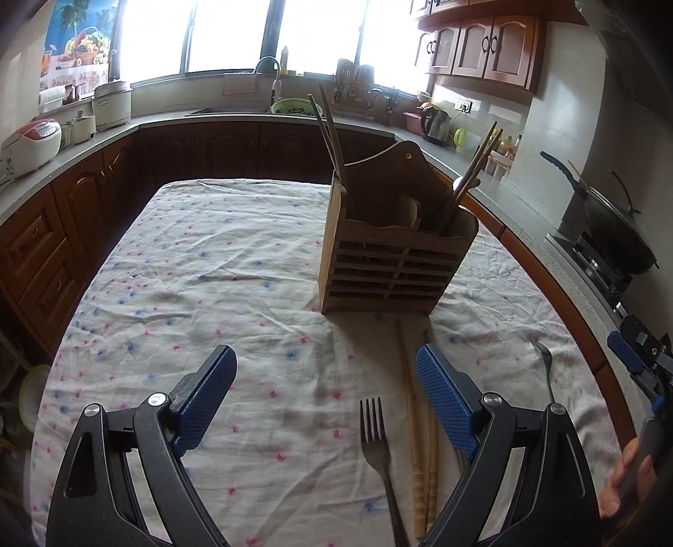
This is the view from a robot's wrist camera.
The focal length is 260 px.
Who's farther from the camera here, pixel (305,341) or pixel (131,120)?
pixel (131,120)
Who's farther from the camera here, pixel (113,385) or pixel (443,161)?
pixel (443,161)
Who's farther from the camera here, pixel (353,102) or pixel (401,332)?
pixel (353,102)
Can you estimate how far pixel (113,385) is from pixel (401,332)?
0.310 meters
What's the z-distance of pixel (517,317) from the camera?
0.328 meters
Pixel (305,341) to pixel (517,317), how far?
0.339 meters
